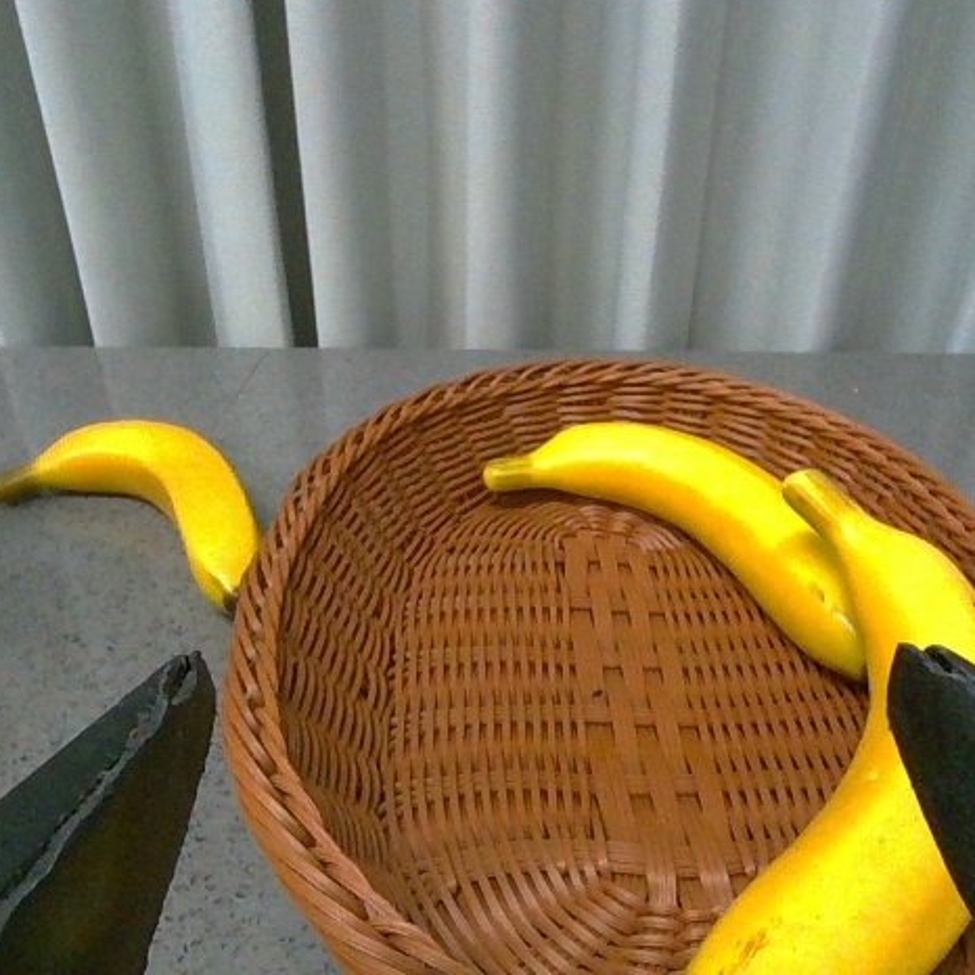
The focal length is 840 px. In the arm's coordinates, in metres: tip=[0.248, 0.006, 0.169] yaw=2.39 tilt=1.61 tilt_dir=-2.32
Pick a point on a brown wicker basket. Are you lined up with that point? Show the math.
Brown wicker basket: pixel (524, 735)
Spot straight below the gripper: below the picture
Error right in the picture ≈ 0.009 m
Error up in the picture ≈ 0.131 m
Picture right, in the arm's axes = (cos(yaw), sin(yaw)) = (cos(2.39), sin(2.39)) = (-0.731, 0.683)
Picture up, in the arm's axes = (-sin(yaw), cos(yaw)) = (-0.683, -0.731)
Move = error right × picture right + error up × picture up = 0.009 × (-0.731, 0.683) + 0.131 × (-0.683, -0.731) = (-0.096, -0.090) m
Goal = tip + move = (0.248, 0.006) + (-0.096, -0.090) = (0.152, -0.084) m
Distance to move = √((-0.096)² + (-0.090)²) = 0.132 m
Lined up (within 0.02 m)? 0.132 ≥ 0.02, so no
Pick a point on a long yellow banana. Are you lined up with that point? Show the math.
Long yellow banana: pixel (672, 473)
Spot straight below the gripper: below the picture
Error right in the picture ≈ 0.082 m
Error up in the picture ≈ 0.251 m
Picture right, in the arm's axes = (cos(yaw), sin(yaw)) = (cos(2.39), sin(2.39)) = (-0.731, 0.683)
Picture up, in the arm's axes = (-sin(yaw), cos(yaw)) = (-0.683, -0.731)
Move = error right × picture right + error up × picture up = 0.082 × (-0.731, 0.683) + 0.251 × (-0.683, -0.731) = (-0.231, -0.127) m
Goal = tip + move = (0.248, 0.006) + (-0.231, -0.127) = (0.017, -0.121) m
Distance to move = √((-0.231)² + (-0.127)²) = 0.264 m
Lined up (within 0.02 m)? 0.264 ≥ 0.02, so no
